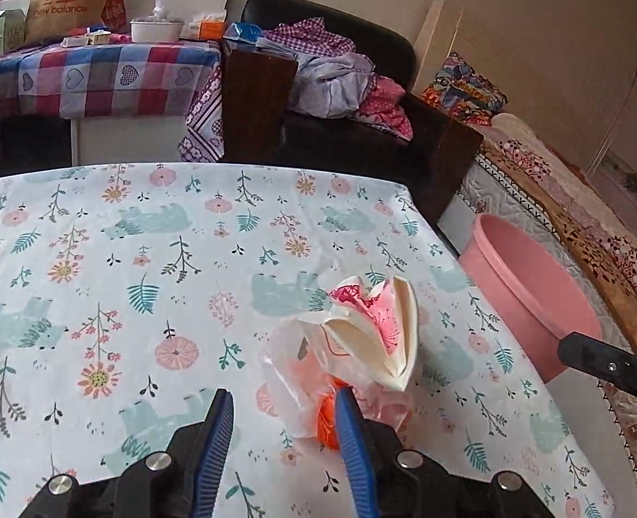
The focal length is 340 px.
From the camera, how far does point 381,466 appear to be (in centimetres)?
7.2

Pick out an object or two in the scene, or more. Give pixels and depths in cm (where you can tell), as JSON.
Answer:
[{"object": "orange scrap", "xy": [327, 423]}, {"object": "floral tablecloth", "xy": [68, 269], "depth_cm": 17.3}, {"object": "pink bin", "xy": [525, 291], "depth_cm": 27.2}]

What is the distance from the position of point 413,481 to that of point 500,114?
1820mm

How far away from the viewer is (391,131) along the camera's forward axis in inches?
47.03

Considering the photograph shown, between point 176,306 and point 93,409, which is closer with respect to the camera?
point 93,409

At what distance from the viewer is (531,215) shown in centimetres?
95.5

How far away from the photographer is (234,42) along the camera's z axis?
3.021 ft

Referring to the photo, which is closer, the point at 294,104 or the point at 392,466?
the point at 392,466

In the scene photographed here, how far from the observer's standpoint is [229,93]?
2.582 feet

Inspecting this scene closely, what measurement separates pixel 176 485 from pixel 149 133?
989 mm

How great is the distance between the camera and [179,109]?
2.668 ft

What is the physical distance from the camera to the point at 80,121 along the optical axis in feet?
2.388

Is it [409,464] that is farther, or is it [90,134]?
[90,134]

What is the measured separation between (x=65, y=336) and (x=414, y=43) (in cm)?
184.8

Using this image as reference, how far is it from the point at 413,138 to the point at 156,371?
4.174 feet

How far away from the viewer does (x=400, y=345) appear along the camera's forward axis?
15.0cm

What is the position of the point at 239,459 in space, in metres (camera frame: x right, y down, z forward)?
(-0.035, 0.090, 0.131)

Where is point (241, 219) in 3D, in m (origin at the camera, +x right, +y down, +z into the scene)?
(-0.062, -0.033, 0.269)
